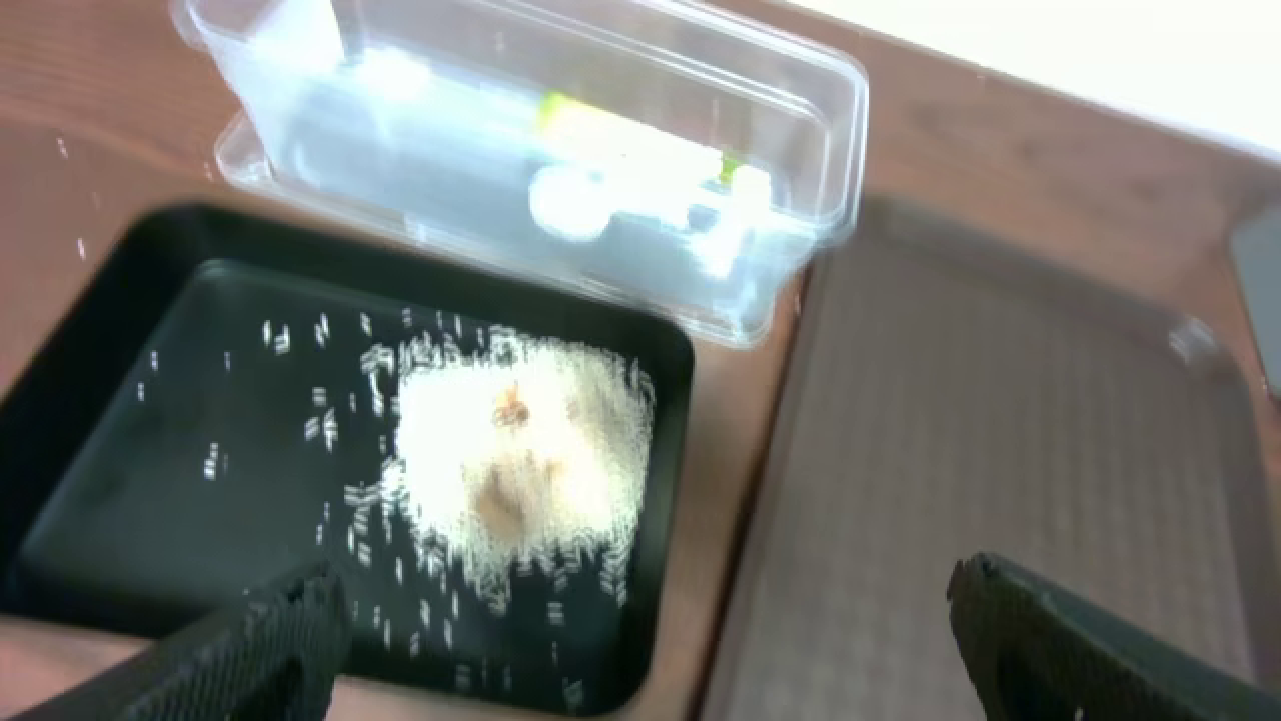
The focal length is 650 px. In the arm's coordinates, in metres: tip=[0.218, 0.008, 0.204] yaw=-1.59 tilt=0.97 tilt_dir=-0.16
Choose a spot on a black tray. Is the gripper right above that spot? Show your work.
Black tray: at (141, 541)
Spot straight below the gripper: (536, 673)
Gap right in the picture ≈ -0.172 m
Gap up in the picture ≈ 0.047 m
Picture right, in the arm's axes = (cos(yaw), sin(yaw)) = (cos(-1.59), sin(-1.59)) = (-0.019, -1.000)
Picture up, in the arm's axes = (-sin(yaw), cos(yaw)) = (1.000, -0.019)
Move = gap right * picture right + gap up * picture up = -0.172 * (-0.019, -1.000) + 0.047 * (1.000, -0.019) = (0.050, 0.171) m
Goal = tip + move = (0.218, 0.008) + (0.050, 0.171) = (0.268, 0.179) m
Length of the move = sqrt(0.050^2 + 0.171^2) = 0.178 m
Lined up (within 0.02 m)? 0.178 >= 0.02, so no
